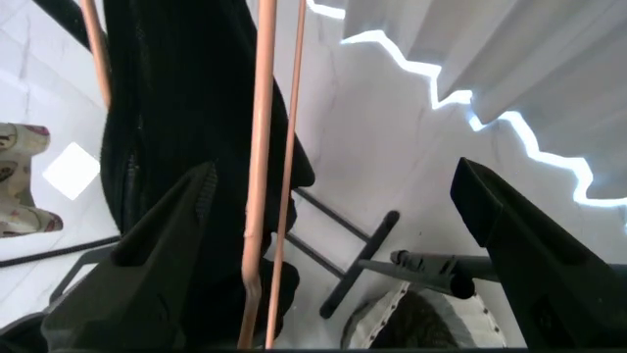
Query: So is the point at (361, 156) further from the camera than 200 cm, would you say?
Result: no
Query: Which of the point at (63, 18) and the point at (90, 157) is at the greater distance from the camera?
Result: The point at (90, 157) is further.
Query: Estimate how far from the lens the point at (350, 262) is. Report lengths in centimeters.
Result: Maybe 105 cm.
Query: The point at (429, 331) from the point at (90, 157), distance (centimeters)?
Result: That's roughly 127 cm.
Query: Please compute the straight-line distance between the point at (457, 244) and the point at (350, 262). Report lengths in centimeters.
Result: Roughly 37 cm in a straight line.
Query: How far off is the point at (63, 18) from the point at (385, 225) (centimeters)?
Result: It comes to 96 cm.
